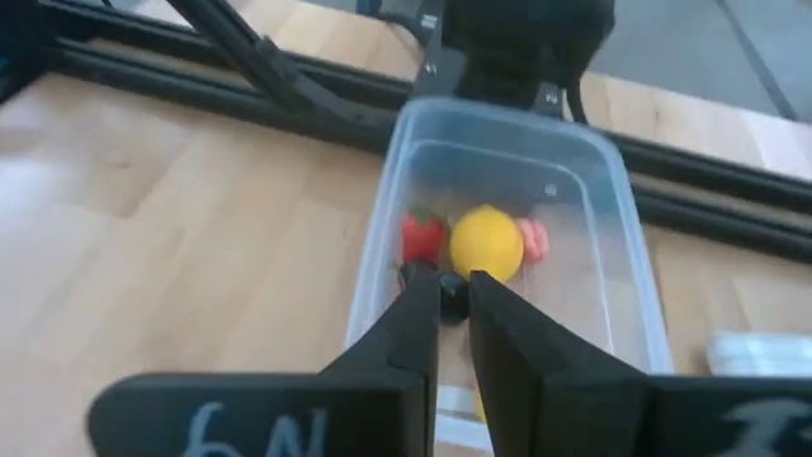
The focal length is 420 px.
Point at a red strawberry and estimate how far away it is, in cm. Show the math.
Pixel: (421, 224)
Opposite edges: (421, 259), (425, 210)
Size in pixels = √((425 − 421)² + (259 − 210)²) = 49 px
Physical size ≈ 3.1 cm
Depth = focal length × physical size / size in pixels = 420 × 3.1 / 49 = 26.6 cm
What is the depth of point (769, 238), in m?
0.298
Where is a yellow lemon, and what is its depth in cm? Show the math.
Pixel: (486, 248)
Opposite edges: (451, 238), (523, 246)
Size in pixels = √((523 − 451)² + (246 − 238)²) = 72 px
Physical size ≈ 4.2 cm
Depth = focal length × physical size / size in pixels = 420 × 4.2 / 72 = 24.5 cm
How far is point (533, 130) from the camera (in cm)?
23.6
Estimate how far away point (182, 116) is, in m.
0.316
